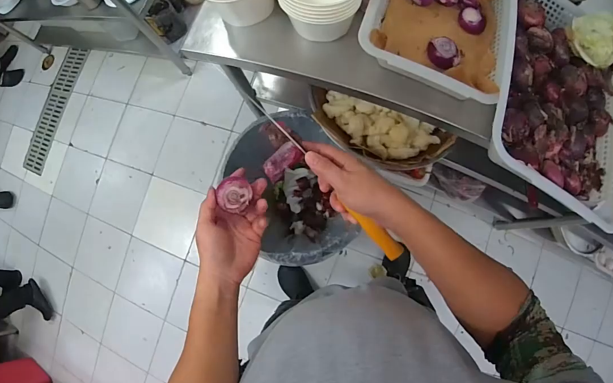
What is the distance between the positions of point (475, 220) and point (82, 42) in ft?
7.874

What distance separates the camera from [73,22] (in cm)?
148.8

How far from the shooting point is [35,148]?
1698mm

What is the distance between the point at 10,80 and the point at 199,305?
249.9 cm

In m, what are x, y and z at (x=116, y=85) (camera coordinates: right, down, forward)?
(-1.017, -0.610, 1.660)

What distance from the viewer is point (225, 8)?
0.591 metres

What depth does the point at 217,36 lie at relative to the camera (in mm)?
623

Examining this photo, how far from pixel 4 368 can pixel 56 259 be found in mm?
765

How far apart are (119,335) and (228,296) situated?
57.46 inches

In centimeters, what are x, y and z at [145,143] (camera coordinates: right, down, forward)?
(-79.8, -25.1, 160.9)

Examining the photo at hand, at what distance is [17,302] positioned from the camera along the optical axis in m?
1.489

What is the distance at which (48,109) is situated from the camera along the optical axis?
169.1cm

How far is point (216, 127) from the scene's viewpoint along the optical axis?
5.179 ft

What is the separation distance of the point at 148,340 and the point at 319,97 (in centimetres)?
137.3

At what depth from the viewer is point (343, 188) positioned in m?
0.421

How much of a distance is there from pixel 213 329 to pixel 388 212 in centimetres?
26.5

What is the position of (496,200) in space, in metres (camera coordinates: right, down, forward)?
(0.773, 0.022, 1.255)

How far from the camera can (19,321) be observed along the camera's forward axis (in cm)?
155.8
